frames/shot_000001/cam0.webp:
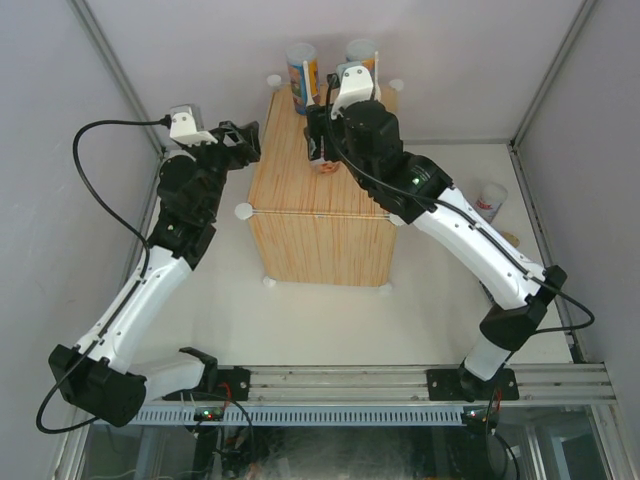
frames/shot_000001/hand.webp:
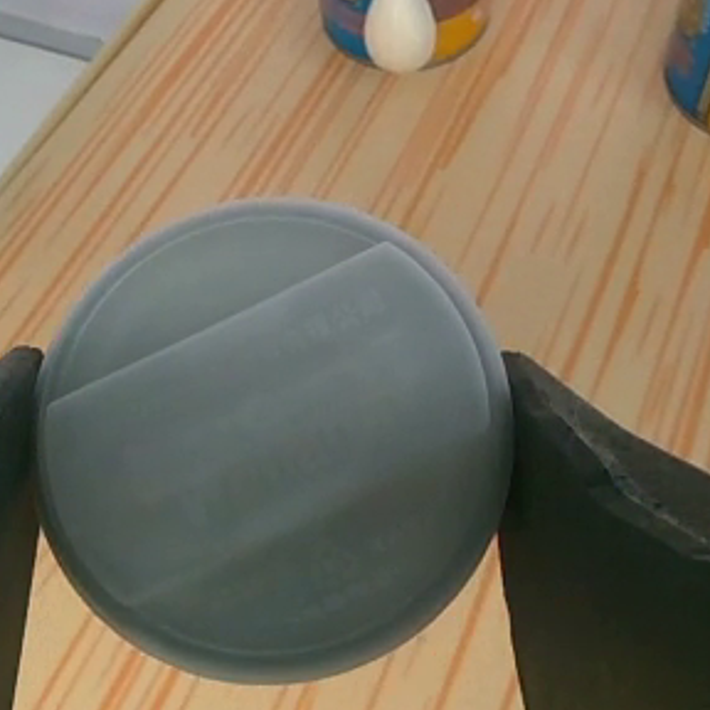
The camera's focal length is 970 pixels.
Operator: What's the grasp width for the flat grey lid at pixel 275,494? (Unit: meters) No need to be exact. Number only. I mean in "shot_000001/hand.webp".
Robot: 0.06
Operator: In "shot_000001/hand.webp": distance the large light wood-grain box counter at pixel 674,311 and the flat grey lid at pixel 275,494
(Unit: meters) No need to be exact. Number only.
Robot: 0.20
